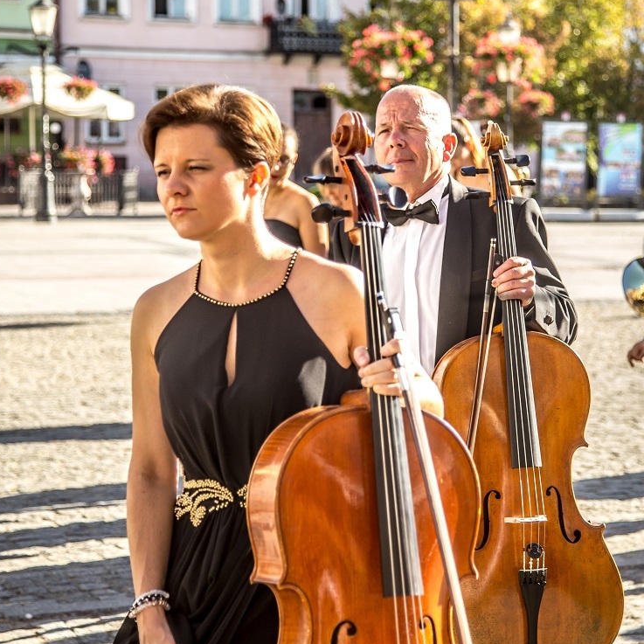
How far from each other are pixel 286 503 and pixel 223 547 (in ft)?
1.00

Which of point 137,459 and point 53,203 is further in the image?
point 53,203

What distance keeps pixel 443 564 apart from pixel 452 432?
0.23 m

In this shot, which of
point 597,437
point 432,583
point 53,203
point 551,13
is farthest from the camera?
point 551,13

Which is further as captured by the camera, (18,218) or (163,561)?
(18,218)

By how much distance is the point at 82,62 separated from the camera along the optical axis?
3801cm

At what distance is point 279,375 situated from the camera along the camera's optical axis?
235 centimetres

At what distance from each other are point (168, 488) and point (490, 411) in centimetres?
117

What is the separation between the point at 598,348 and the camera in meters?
11.4

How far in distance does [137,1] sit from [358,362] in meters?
38.6

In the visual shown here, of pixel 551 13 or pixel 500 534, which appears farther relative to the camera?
pixel 551 13

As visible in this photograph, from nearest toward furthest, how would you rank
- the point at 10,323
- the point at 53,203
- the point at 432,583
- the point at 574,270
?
the point at 432,583 → the point at 10,323 → the point at 574,270 → the point at 53,203

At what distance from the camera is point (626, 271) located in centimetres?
525

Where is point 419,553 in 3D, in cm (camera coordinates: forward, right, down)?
(218, 17, 39)

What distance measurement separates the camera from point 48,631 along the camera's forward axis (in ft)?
14.9

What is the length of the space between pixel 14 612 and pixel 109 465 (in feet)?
7.94

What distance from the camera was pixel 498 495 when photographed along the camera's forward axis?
3.38m

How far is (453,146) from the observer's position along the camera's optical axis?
398cm

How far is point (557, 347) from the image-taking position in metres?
3.56

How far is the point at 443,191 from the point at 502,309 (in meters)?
0.56

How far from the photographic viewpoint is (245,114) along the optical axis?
7.69 feet

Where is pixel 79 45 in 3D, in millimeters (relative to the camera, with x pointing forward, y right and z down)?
(38438, -7303, -8328)

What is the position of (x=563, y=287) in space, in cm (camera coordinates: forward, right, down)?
(388, 73, -10)
